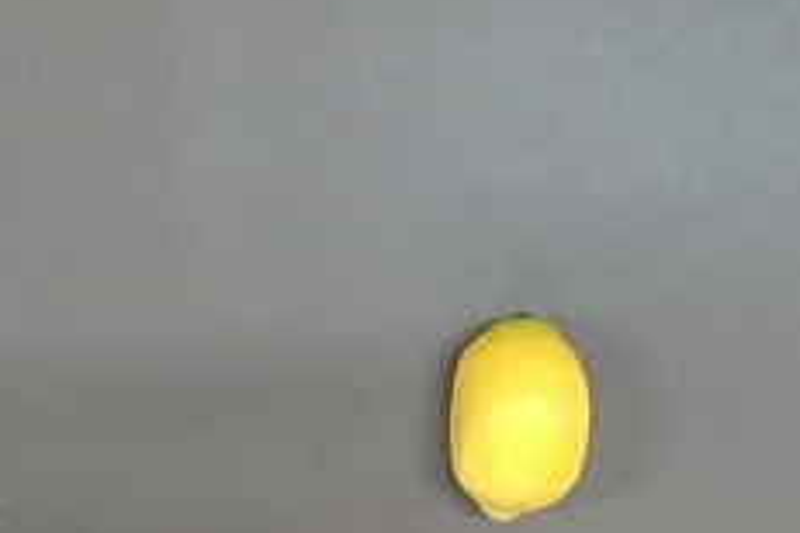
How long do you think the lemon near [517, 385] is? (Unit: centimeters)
close to 8.5 cm

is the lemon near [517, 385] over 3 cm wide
yes

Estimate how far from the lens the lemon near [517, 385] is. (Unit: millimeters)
I'd estimate 566 mm.

